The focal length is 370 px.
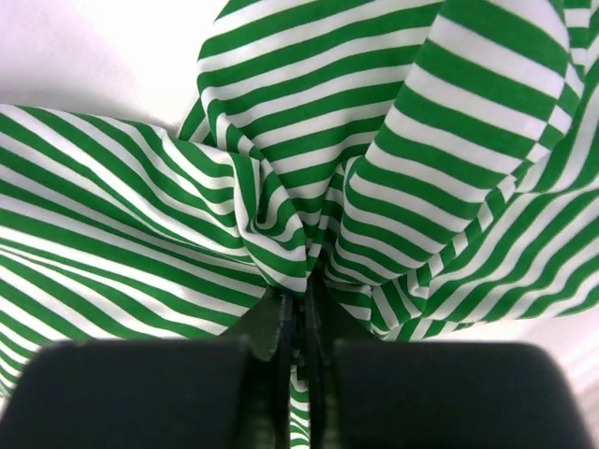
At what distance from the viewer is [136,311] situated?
0.143 meters

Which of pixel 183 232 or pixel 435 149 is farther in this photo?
pixel 183 232

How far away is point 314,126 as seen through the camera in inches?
4.62

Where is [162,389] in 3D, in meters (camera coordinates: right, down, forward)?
(-0.012, 0.014, 0.032)

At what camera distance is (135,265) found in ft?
0.439

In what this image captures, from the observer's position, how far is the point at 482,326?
0.533ft

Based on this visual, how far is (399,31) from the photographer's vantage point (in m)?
0.110

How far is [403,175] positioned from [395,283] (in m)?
0.045

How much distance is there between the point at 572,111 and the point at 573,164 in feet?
0.061

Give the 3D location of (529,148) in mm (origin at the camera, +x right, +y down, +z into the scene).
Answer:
(60, -21, 97)

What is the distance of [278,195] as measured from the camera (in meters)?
0.119

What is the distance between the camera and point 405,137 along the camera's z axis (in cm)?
10.1

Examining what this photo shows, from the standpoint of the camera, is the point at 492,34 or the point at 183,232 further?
the point at 183,232

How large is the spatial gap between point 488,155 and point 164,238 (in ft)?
0.368

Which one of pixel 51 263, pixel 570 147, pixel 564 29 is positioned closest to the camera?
pixel 564 29

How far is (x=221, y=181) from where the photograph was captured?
12.1 centimetres

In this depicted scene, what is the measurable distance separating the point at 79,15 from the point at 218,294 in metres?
0.110
